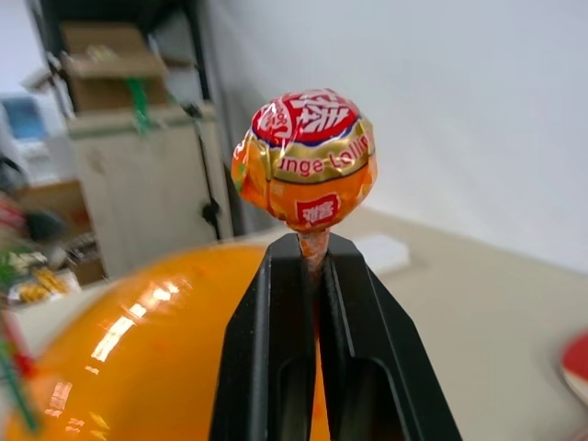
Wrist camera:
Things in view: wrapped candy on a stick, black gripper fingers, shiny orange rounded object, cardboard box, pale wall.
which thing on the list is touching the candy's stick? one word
gripper
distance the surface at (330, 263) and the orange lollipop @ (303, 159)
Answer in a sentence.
I'd say 23 mm.
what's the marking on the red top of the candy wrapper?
white Chinese-style lettering
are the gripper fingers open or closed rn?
closed, pinching a stick
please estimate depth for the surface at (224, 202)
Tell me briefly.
About 1045 mm.
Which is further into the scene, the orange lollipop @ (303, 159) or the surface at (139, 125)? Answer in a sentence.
The surface at (139, 125), it's more distant.
